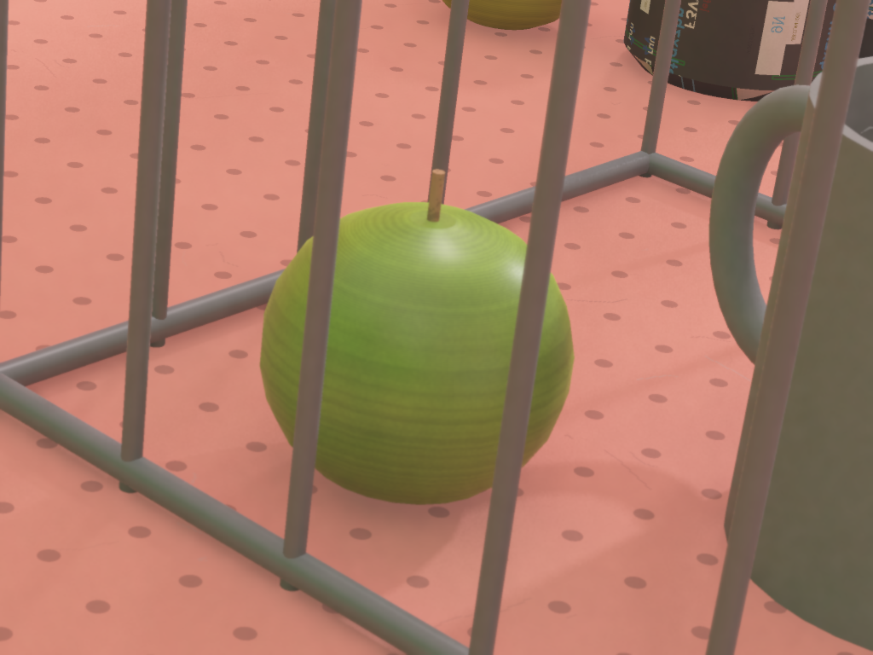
From this vantage point, how far off is the mug @ (829, 368)?
[A] 0.19 m
[B] 0.09 m
[C] 0.39 m
Answer: [C]
What's the z-distance of point (68, 340) from the camera?
[A] 1.47 m
[B] 0.46 m
[C] 0.26 m
[D] 0.83 m
Answer: [B]
what depth is point (513, 205) at
[A] 1.23 m
[B] 0.57 m
Answer: [B]
What's the depth of point (303, 234) in this frame?
[A] 0.12 m
[B] 0.51 m
[C] 0.06 m
[D] 0.25 m
Answer: [B]
Give me the range from the camera to point (492, 98).
[A] 1.04 m
[B] 1.62 m
[C] 2.52 m
[D] 0.67 m
Answer: [D]
Now find how far point (474, 134) is from the mug @ (829, 368).
[A] 0.74 m
[B] 0.26 m
[C] 0.44 m
[D] 1.24 m
Answer: [B]
Identify the one closer to the camera: point (320, 265) or point (474, 134).
[A] point (474, 134)
[B] point (320, 265)
Answer: [B]
Looking at this photo, what's the depth of point (363, 204)?
[A] 0.57 m
[B] 1.11 m
Answer: [A]
